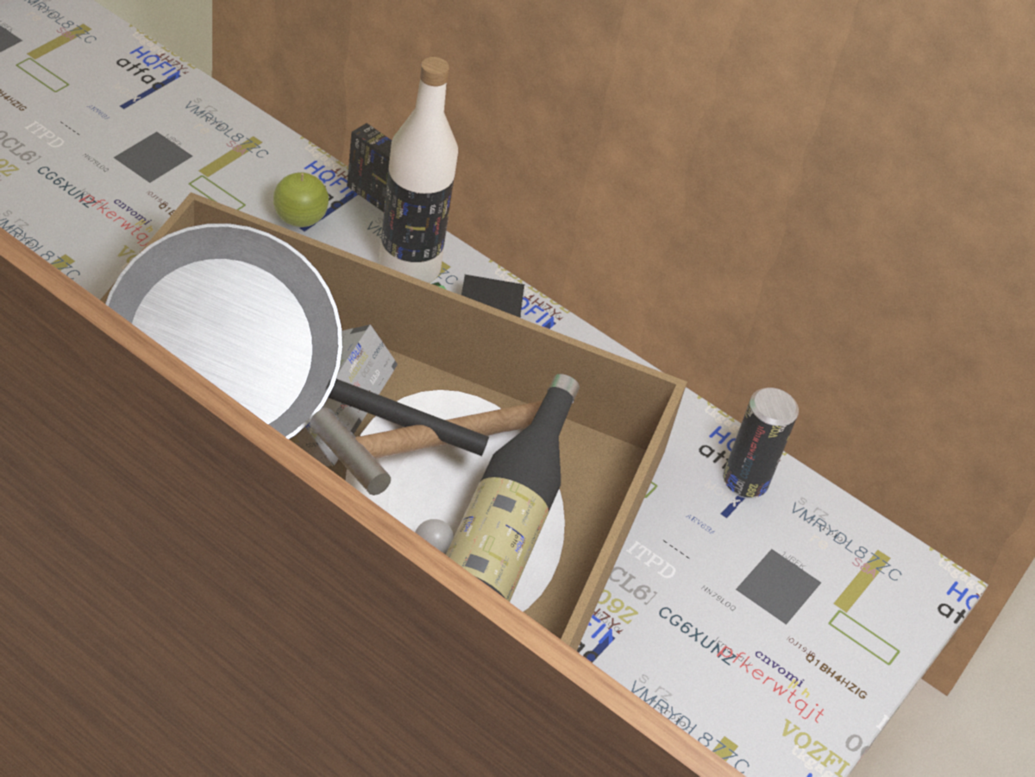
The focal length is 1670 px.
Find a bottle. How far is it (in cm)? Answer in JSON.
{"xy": [420, 181], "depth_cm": 188.9}
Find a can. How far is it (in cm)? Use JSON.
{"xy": [760, 442], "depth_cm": 179.2}
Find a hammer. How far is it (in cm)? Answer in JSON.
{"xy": [404, 439], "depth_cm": 166.9}
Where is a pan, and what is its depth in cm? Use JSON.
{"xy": [254, 326], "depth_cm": 173.2}
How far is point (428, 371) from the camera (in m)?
1.921
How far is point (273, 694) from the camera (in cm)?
138.3
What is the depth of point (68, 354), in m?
1.279
